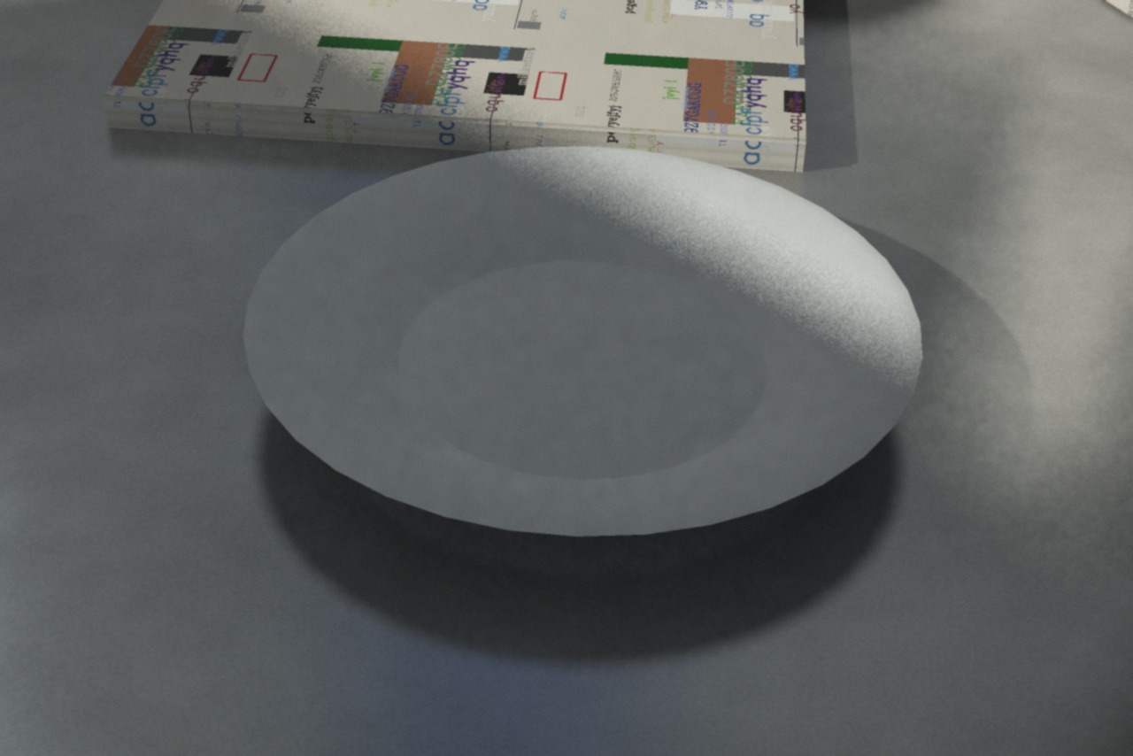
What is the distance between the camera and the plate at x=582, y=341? 16.5 inches
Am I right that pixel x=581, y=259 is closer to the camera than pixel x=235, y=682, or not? no
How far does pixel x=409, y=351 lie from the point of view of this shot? 16.3 inches
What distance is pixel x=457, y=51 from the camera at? 20.5 inches
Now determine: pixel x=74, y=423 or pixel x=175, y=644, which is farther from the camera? pixel x=74, y=423
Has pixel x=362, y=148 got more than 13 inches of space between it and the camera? yes
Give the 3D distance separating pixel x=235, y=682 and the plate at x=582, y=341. 4.8 inches
